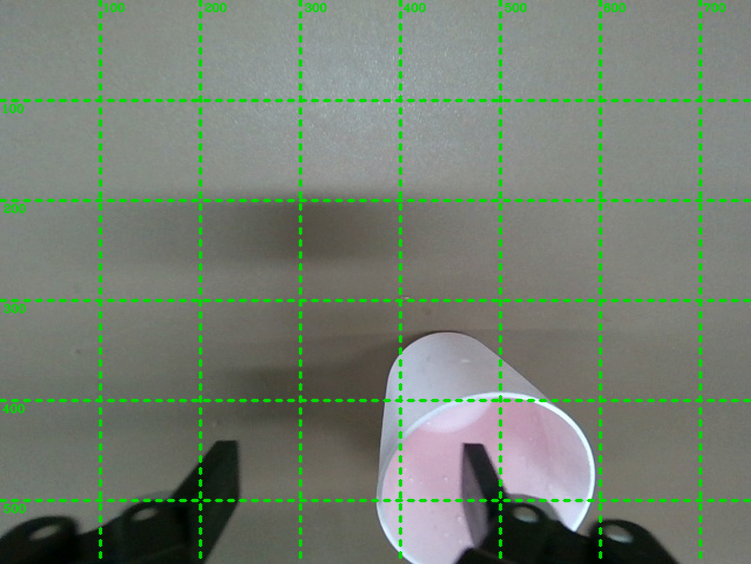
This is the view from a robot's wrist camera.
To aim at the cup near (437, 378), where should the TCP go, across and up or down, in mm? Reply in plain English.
Needs 31 mm to the right and 29 mm up to point at the cup near (437, 378).

